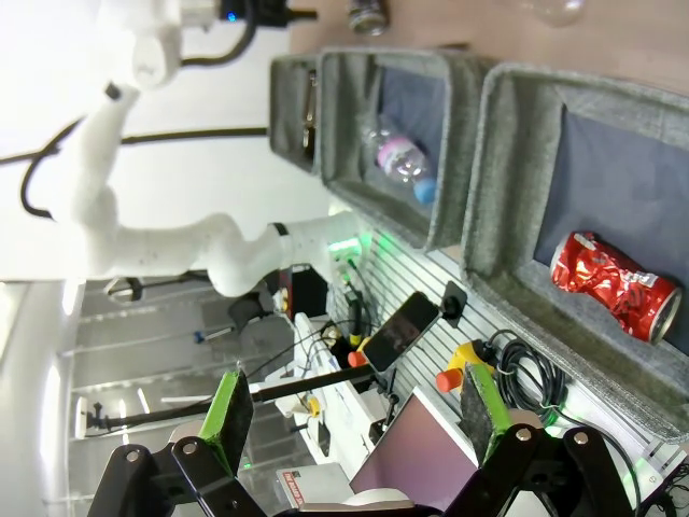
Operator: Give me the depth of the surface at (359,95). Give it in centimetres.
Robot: 60 centimetres
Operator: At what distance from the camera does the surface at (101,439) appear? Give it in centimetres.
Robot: 259 centimetres
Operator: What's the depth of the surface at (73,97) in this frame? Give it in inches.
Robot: 41 inches
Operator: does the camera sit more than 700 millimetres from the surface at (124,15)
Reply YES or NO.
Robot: NO
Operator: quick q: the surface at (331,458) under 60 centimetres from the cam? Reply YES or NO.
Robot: NO
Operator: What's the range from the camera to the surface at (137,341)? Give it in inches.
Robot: 143 inches
